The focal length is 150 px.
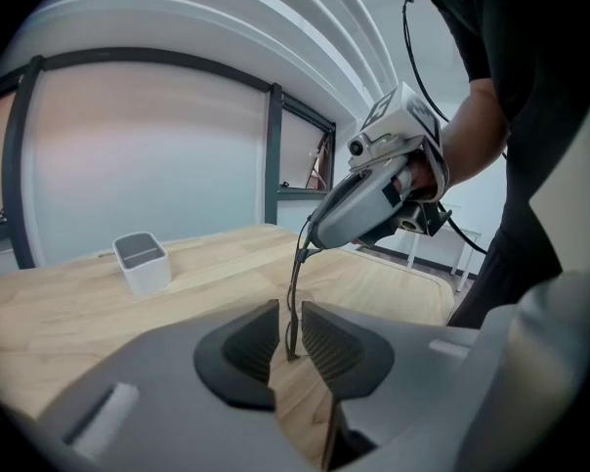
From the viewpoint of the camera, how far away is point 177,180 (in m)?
0.69

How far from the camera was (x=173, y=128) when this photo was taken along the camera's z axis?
0.57 meters

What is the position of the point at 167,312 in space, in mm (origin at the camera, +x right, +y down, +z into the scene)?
(-203, 126, 176)

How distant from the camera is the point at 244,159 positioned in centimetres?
97.9

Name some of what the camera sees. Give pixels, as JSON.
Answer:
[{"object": "glasses", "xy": [293, 290]}]

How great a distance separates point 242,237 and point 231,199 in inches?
22.80

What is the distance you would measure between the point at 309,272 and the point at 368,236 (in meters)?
0.21

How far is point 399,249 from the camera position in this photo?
213.0cm

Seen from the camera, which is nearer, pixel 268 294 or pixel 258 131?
pixel 268 294

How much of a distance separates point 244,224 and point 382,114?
3.730 ft

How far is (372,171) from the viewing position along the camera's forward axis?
124mm

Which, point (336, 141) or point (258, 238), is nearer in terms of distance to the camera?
point (258, 238)

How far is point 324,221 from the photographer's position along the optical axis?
0.11m

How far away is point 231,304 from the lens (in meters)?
0.23

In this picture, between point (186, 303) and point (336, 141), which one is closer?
point (186, 303)

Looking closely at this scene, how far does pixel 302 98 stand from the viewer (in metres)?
1.06

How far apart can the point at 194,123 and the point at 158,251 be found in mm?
891

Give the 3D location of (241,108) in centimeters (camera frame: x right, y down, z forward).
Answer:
(-38.1, -93.0, 82.4)
